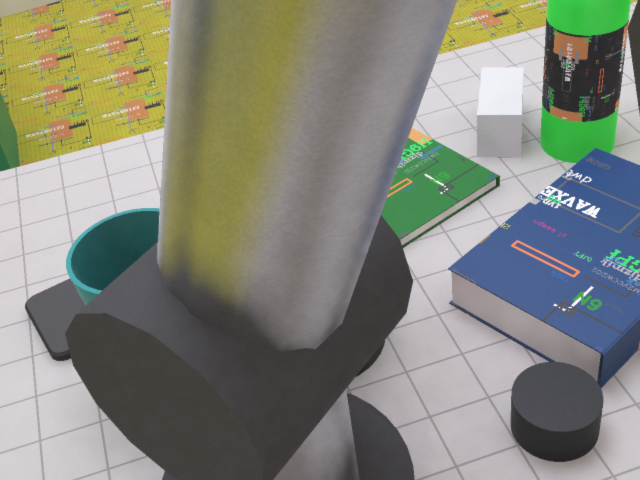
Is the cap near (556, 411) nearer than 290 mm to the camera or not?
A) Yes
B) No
B)
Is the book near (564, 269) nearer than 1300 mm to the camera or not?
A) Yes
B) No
A)
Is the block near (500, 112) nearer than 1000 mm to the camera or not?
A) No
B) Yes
B)
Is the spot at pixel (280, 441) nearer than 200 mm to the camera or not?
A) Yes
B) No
B)
